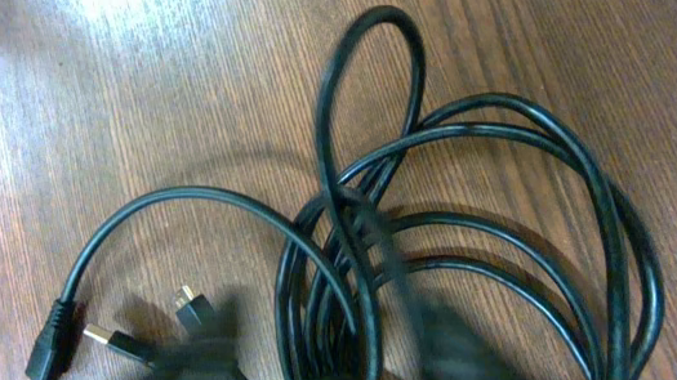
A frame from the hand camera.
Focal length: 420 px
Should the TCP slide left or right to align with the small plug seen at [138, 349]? The side of the gripper that the small plug seen at [138, 349] is on is the left.
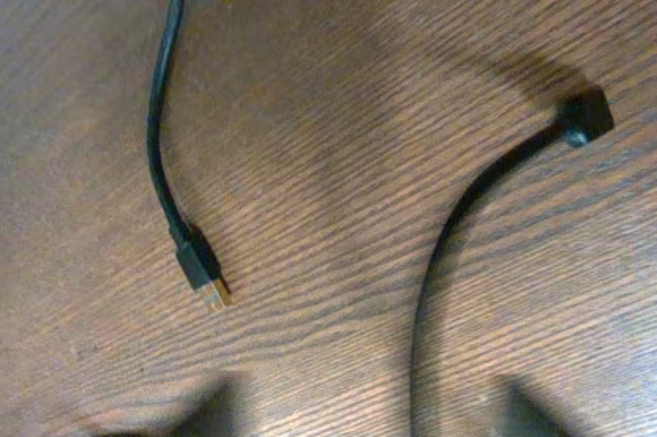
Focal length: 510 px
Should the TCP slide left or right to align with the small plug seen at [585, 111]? The side of the gripper that the small plug seen at [585, 111] is on is the right.
